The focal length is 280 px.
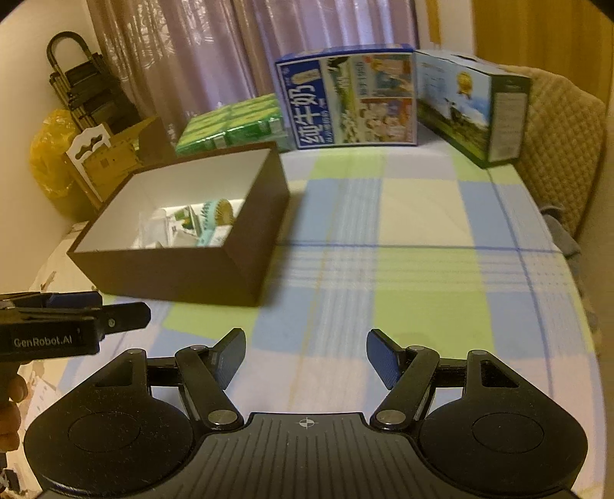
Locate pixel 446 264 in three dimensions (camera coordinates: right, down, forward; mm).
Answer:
(197, 2, 362)

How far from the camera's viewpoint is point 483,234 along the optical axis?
1.246 ft

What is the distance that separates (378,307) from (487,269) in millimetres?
170

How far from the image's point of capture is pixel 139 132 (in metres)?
1.013

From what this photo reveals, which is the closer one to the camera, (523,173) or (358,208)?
(358,208)

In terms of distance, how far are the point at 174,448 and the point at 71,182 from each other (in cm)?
170.8

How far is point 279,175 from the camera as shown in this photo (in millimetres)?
463

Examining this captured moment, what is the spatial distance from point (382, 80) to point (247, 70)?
1.209 metres

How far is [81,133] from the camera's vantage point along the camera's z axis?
1122 millimetres

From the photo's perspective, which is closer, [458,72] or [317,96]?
[458,72]

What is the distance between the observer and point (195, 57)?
127.1 cm

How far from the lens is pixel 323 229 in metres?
0.456

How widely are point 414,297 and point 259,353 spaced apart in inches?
8.02

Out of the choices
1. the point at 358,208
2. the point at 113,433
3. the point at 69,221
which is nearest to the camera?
the point at 113,433

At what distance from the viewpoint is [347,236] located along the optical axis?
43.6 centimetres

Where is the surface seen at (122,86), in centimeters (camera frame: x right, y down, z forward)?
(-128.5, -124.9, 143.5)

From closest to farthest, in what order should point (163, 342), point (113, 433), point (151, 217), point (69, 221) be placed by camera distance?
point (113, 433), point (163, 342), point (151, 217), point (69, 221)

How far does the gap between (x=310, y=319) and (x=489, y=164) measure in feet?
1.569

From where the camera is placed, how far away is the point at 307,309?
0.364 metres

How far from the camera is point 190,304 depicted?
0.403 metres

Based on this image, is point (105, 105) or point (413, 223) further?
point (105, 105)

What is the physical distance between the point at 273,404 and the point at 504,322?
0.292 metres

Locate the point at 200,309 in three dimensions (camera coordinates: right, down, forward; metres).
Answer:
(-0.150, 0.068, 0.394)
